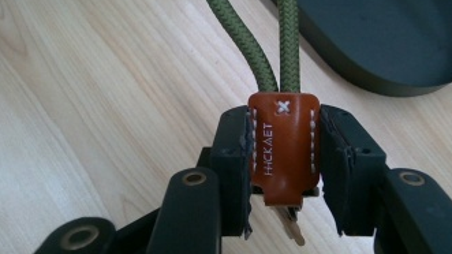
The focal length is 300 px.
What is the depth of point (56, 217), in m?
0.208
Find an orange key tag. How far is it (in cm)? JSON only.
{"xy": [284, 167], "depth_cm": 9.8}
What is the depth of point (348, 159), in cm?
7.7
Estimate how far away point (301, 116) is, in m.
0.099
